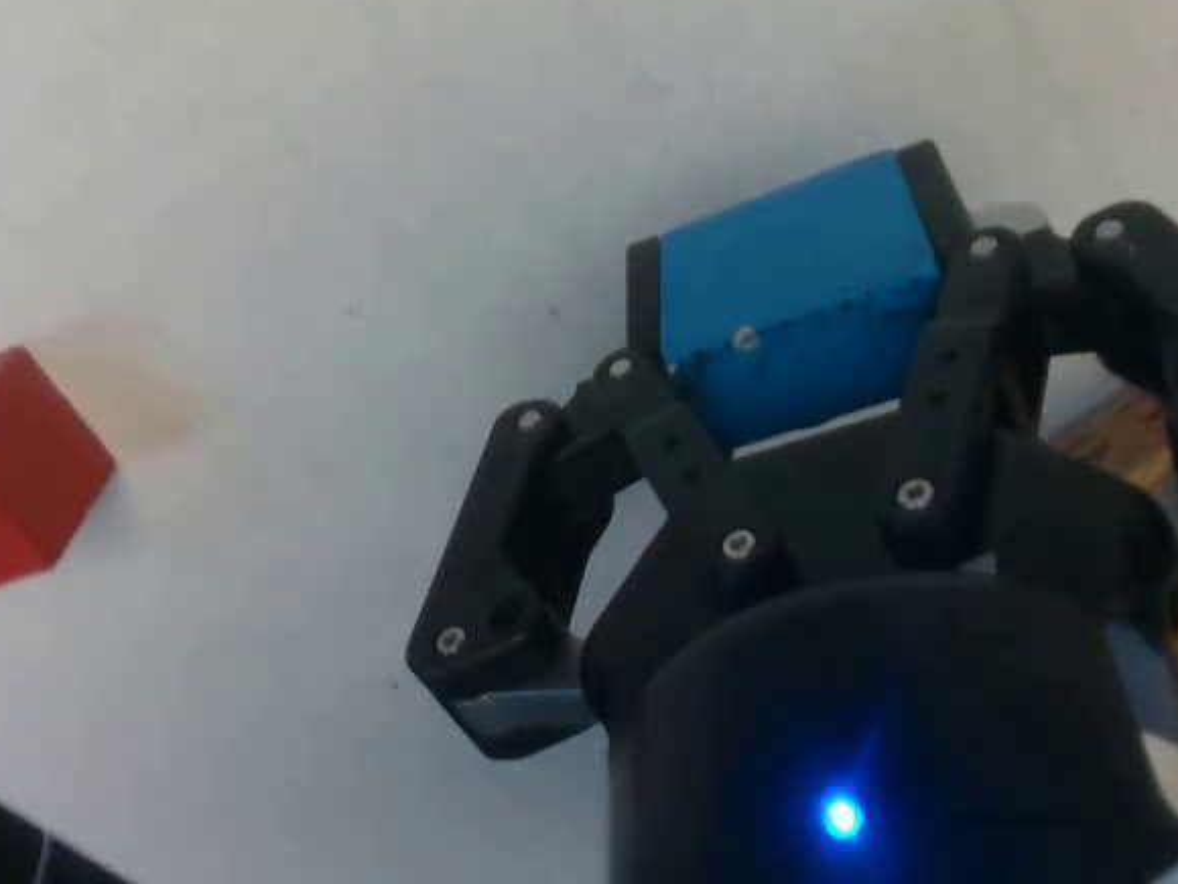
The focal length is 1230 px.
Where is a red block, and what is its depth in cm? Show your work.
Pixel: (27, 468)
Edges: (28, 354), (28, 572)
Span in pixels = 572 - 354 = 218 px
Real span ~ 6.5 cm
Depth = focal length * real span / span in pixels = 1230 * 6.5 / 218 = 36.7 cm
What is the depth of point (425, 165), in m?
0.328
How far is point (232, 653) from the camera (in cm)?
44.0
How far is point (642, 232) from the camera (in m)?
0.336
